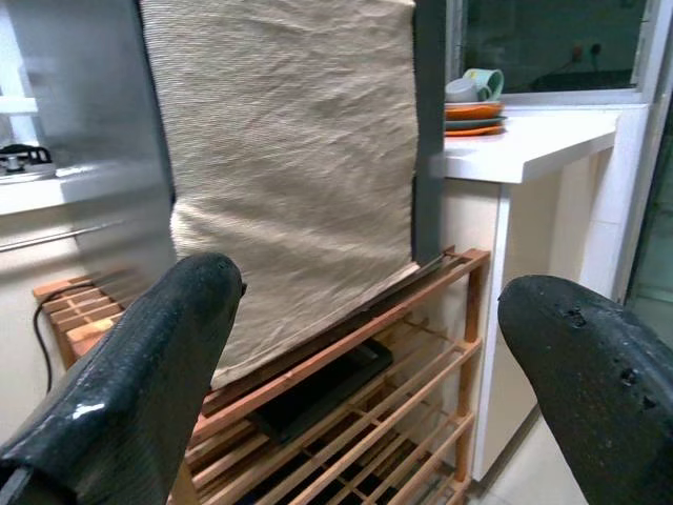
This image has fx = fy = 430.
**Question:** Give the 3D distance separating the surface at [660, 192] and the surface at [277, 130].
**Answer:** Approx. 104.1 centimetres

**Question:** Between the surface at [367, 226] and the surface at [588, 275], how far is it?
**Answer:** Approx. 78.5 centimetres

**Question:** How far is the surface at [588, 275] from where the picture was taken?
**Answer:** Approx. 103.2 centimetres

**Question:** depth from camera for the surface at [224, 425]
**Answer:** Approx. 40.7 centimetres

**Question:** Length of the straight line joining the surface at [45, 260] and the surface at [239, 389]?
**Answer:** Approx. 48.5 centimetres

**Question:** Which lies at a shorter distance from the camera: the surface at [239, 389] or the surface at [660, 192]?
**Answer:** The surface at [239, 389]

